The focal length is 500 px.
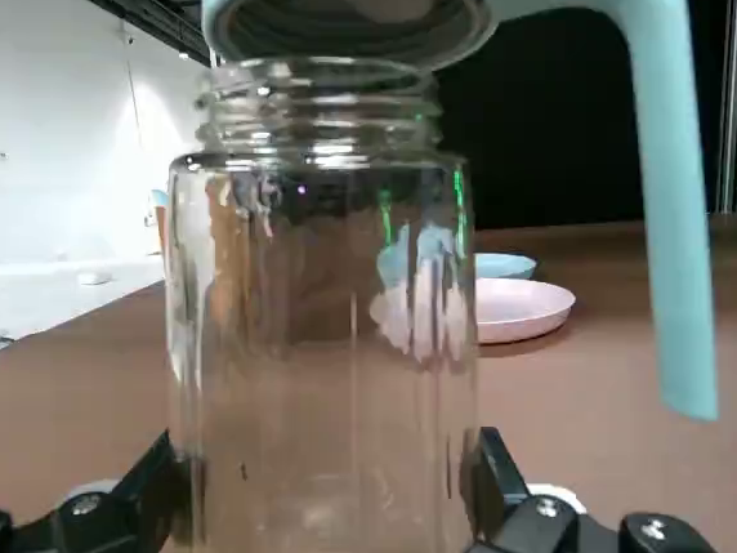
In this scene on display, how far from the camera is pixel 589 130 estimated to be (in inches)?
45.26

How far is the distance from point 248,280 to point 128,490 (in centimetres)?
5.4

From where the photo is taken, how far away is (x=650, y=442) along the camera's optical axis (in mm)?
255

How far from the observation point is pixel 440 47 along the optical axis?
10.7cm

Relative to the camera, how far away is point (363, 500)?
10.6 centimetres

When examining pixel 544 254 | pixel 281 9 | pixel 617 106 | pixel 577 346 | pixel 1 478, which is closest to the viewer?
pixel 281 9

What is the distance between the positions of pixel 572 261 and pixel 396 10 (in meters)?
0.708

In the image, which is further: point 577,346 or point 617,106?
point 617,106

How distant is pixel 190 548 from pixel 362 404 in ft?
0.182

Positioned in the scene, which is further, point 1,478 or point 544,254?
point 544,254

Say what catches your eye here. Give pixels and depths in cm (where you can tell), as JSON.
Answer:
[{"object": "clear glass jar", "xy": [322, 320]}, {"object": "light-blue lid", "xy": [348, 1], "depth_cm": 9.4}, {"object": "loop handle", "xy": [669, 190], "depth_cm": 9.0}]

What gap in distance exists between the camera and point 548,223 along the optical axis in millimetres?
1205

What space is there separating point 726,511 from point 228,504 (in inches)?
8.04

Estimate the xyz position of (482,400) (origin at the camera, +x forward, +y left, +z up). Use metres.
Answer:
(0.319, -0.073, -0.079)

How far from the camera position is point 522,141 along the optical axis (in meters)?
1.169

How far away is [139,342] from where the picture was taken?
1.666 ft

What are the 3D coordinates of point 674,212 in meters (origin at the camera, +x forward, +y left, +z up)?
(0.090, -0.055, 0.012)

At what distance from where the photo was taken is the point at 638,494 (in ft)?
0.711
